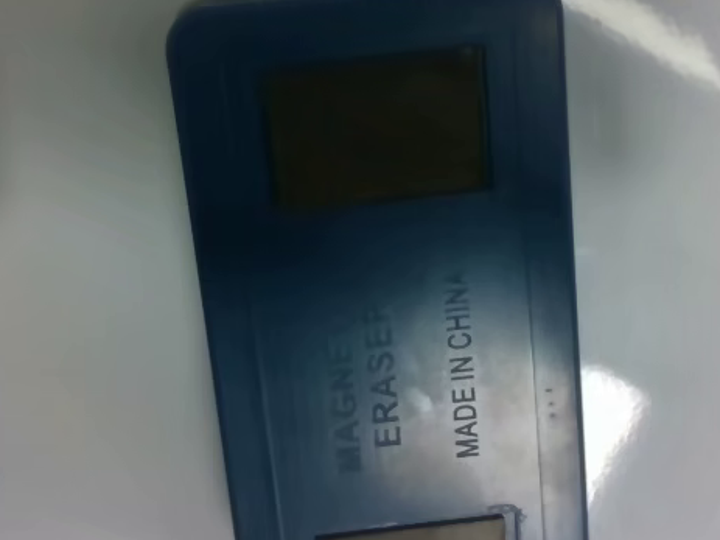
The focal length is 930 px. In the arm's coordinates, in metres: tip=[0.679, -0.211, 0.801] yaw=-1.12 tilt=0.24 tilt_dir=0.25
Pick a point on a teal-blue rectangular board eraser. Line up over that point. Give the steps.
Teal-blue rectangular board eraser: at (384, 276)
Spot straight below the gripper: (377, 390)
Error right in the image ≈ 0.001 m
Error up in the image ≈ 0.016 m
Image right, in the arm's axes = (cos(yaw), sin(yaw)) = (cos(-1.12), sin(-1.12)) = (0.436, -0.900)
Image up, in the arm's axes = (-sin(yaw), cos(yaw)) = (0.900, 0.436)
Move = error right · image right + error up · image up = 0.001 · (0.436, -0.900) + 0.016 · (0.900, 0.436) = (0.015, 0.006) m
Target = tip + move = (0.679, -0.211) + (0.015, 0.006) = (0.694, -0.205) m
Distance to move = √(0.015² + 0.006²) = 0.016 m
Lined up already (within 0.02 m)? 0.016 < 0.02, so yes
